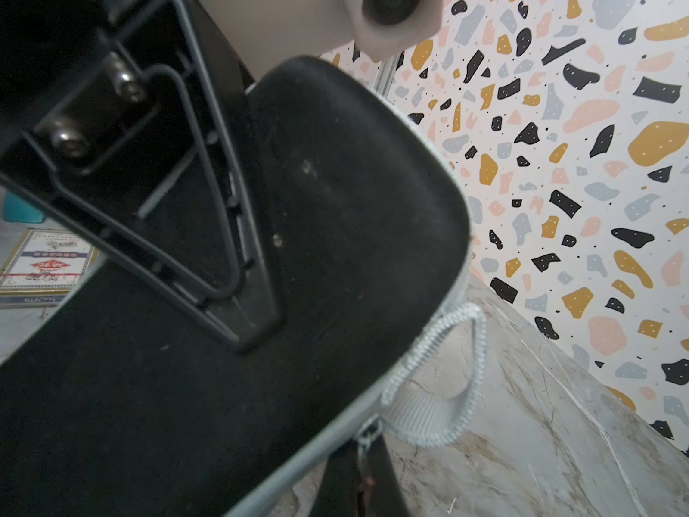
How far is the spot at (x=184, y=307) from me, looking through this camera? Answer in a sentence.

Along the camera's viewing axis, the spot at (x=184, y=307) is 7.3 centimeters out.

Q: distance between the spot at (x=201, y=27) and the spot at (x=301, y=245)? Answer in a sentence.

In the real scene, the spot at (x=201, y=27) and the spot at (x=301, y=245) are separated by 5.5 centimeters, point to point.

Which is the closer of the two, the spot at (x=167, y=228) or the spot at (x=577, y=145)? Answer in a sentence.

Looking at the spot at (x=167, y=228) and the spot at (x=577, y=145), the camera sits closer to the spot at (x=167, y=228).

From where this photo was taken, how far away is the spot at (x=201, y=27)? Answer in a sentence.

The spot at (x=201, y=27) lies at roughly 7.2 centimeters from the camera.

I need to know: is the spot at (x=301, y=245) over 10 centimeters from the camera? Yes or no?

No.

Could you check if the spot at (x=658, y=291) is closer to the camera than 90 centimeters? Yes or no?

Yes.

